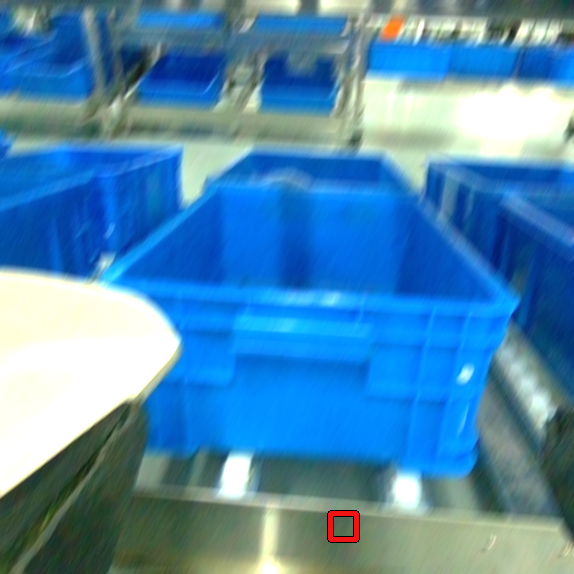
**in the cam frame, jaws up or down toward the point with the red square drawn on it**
down

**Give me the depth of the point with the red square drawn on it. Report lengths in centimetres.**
approx. 35.8 cm

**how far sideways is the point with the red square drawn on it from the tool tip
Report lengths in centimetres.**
right: 2.7 cm

